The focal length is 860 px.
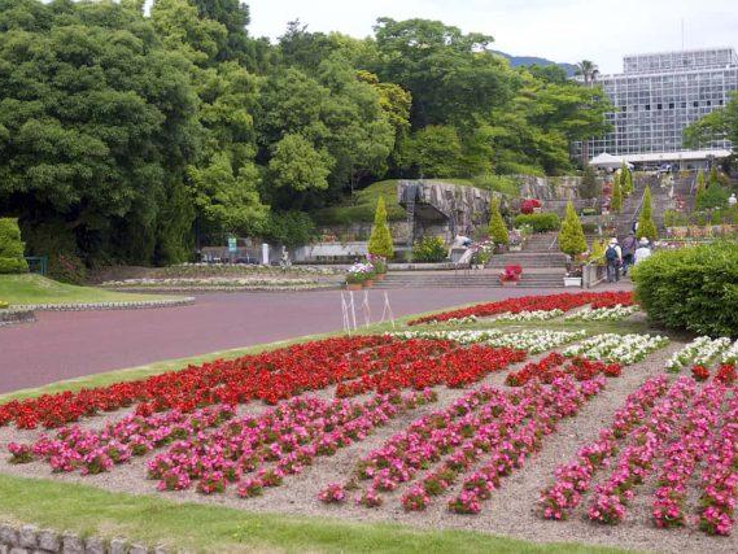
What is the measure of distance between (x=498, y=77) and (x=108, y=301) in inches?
1519

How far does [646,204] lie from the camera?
150ft

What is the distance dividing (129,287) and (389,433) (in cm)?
3004

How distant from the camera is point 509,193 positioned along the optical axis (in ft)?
186

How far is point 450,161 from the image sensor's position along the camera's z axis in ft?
188

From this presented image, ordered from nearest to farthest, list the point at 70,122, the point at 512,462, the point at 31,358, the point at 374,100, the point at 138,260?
the point at 512,462
the point at 31,358
the point at 70,122
the point at 138,260
the point at 374,100

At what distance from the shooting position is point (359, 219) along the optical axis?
169 feet

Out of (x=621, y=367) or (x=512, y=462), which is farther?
(x=621, y=367)

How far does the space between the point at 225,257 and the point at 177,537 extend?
1697 inches

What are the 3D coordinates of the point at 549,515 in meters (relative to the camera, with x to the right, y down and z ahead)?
(1.14, 1.51, 5.48)

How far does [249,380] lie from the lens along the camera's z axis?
10.2 metres

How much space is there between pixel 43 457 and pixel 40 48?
97.8 feet

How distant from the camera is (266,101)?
49633mm

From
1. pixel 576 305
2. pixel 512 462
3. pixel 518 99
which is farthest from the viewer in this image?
pixel 518 99

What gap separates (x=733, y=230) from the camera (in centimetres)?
4117

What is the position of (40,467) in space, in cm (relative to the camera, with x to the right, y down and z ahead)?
(-269, 156, 701)

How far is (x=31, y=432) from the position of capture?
26.8ft

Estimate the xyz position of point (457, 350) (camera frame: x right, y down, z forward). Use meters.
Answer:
(1.28, 1.07, 12.58)

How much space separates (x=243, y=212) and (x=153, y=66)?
1024 centimetres

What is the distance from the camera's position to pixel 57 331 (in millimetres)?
18731

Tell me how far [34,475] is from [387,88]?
51.9 m

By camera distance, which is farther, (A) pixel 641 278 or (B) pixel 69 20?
(B) pixel 69 20

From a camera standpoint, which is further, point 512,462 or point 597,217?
point 597,217
